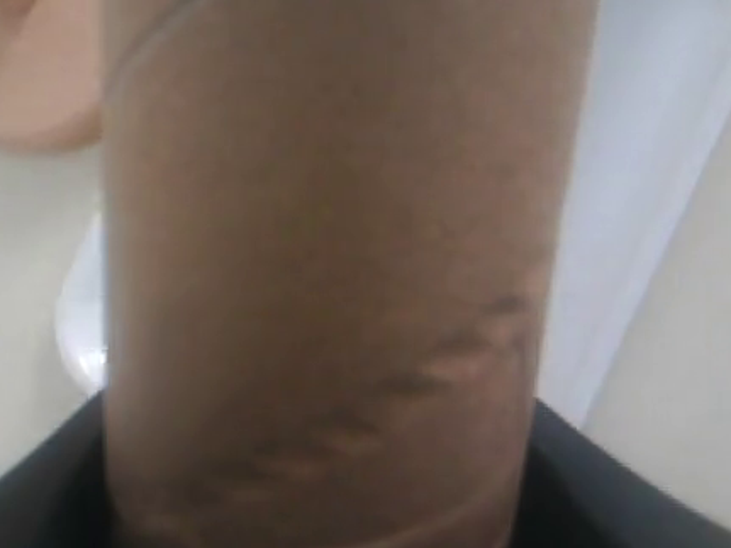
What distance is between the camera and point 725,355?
293mm

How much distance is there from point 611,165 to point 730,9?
0.064 metres

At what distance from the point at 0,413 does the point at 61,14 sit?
0.164 m

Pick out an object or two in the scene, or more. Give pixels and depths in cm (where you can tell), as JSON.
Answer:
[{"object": "tray", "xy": [687, 77], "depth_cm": 29.7}, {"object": "tube", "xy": [333, 228]}]

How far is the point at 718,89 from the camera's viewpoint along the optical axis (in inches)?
11.56

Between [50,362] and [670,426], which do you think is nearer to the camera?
[670,426]

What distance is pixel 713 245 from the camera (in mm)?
295

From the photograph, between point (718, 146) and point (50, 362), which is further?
point (50, 362)

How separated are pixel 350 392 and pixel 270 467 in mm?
11

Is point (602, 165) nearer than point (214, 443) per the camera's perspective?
No

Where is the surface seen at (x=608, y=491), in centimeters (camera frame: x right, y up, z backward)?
(2.6, -2.3, -9.2)

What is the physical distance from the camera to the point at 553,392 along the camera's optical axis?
30.1 centimetres

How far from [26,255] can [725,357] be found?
26.7 cm

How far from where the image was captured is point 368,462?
0.272ft

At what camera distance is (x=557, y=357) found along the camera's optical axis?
0.302 meters

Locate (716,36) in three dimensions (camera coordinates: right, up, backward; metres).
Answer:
(0.119, 0.081, -0.295)

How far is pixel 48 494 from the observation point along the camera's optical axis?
87 mm

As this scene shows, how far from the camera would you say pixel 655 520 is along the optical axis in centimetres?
8.7
